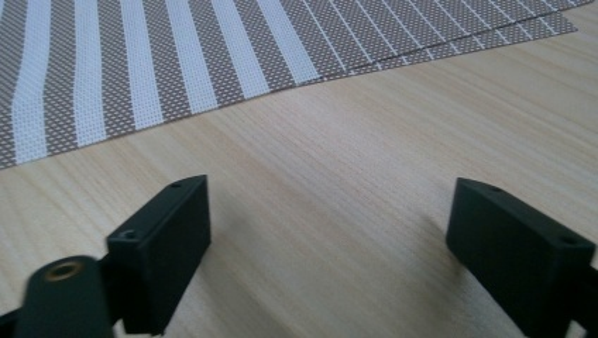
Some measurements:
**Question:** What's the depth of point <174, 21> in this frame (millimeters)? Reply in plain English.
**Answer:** The estimated depth of point <174, 21> from the camera is 155 mm.

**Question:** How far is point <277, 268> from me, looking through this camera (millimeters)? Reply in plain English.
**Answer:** Along the camera's viewing axis, point <277, 268> is 100 mm out.

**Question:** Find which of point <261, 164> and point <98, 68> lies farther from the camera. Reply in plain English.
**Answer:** Looking at point <261, 164> and point <98, 68>, the one further back is point <98, 68>.

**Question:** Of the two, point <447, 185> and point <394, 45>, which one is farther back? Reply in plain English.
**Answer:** When point <447, 185> and point <394, 45> are compared by camera distance, the farther is point <394, 45>.

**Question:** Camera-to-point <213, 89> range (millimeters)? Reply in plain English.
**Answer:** Looking through the camera, point <213, 89> is about 135 mm away.

